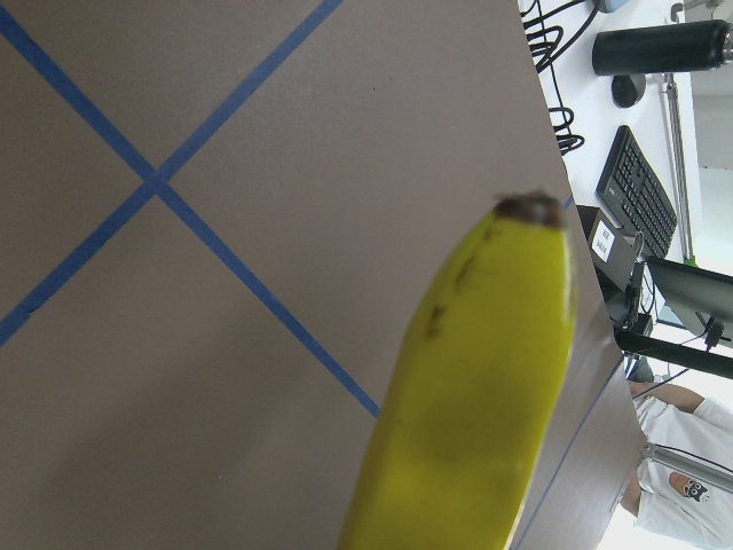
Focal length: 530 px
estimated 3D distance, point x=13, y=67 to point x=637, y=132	107.9 cm
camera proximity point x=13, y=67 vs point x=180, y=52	point x=13, y=67
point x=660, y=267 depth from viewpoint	89.1 cm
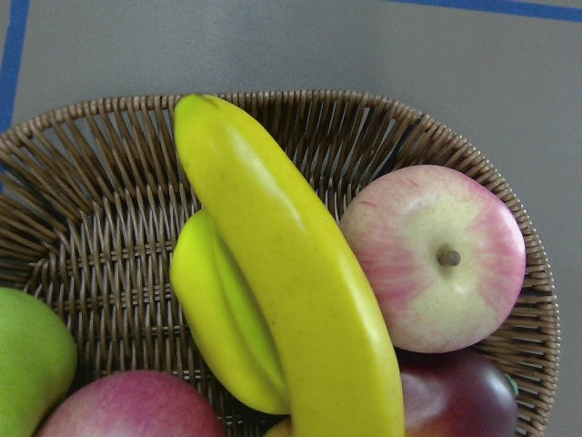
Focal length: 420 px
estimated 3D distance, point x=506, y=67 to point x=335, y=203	14.9 cm
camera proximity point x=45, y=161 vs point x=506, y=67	point x=45, y=161
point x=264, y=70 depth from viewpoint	25.5 cm
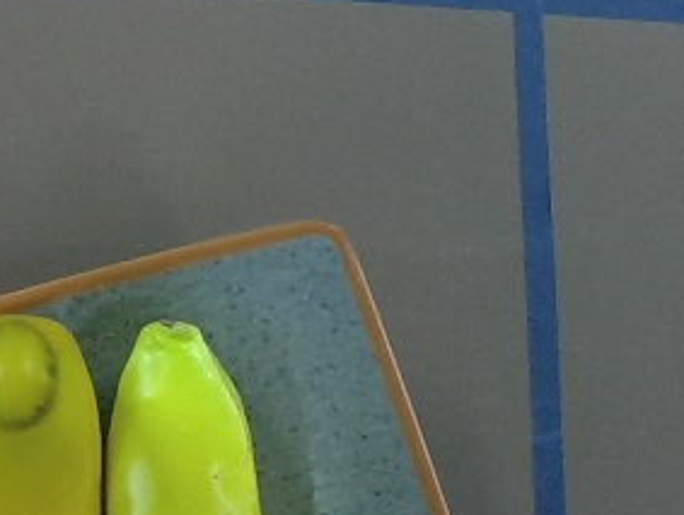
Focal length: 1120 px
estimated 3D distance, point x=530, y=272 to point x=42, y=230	14.7 cm
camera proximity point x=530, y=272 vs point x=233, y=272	point x=233, y=272
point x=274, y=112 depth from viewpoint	33.1 cm
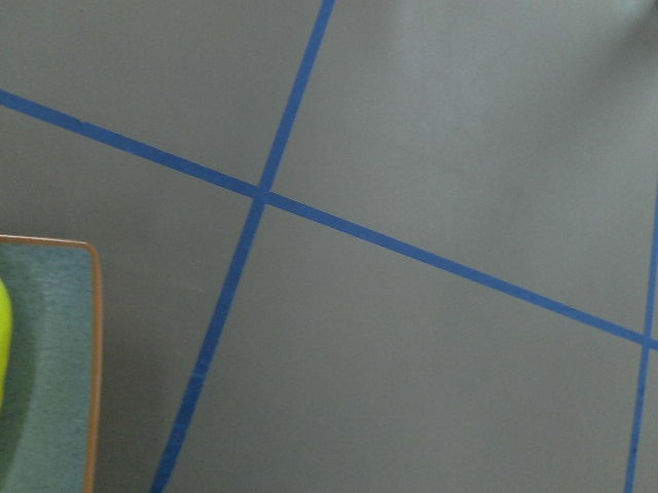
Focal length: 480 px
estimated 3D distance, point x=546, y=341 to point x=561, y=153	18.4 cm
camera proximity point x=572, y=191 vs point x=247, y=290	point x=247, y=290
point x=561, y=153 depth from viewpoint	46.7 cm
